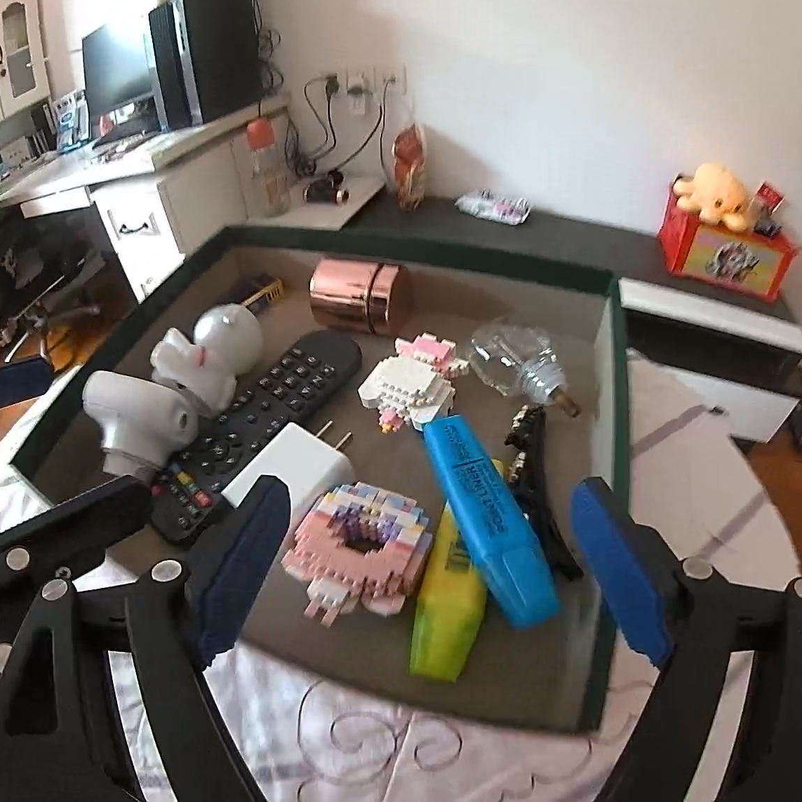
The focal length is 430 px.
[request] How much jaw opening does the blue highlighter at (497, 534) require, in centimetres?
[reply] 2.5 cm
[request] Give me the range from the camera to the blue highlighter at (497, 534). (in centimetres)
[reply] 15.3 cm
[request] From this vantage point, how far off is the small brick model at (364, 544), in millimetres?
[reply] 169 mm
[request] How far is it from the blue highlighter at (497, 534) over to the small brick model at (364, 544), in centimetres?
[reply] 5.6 cm
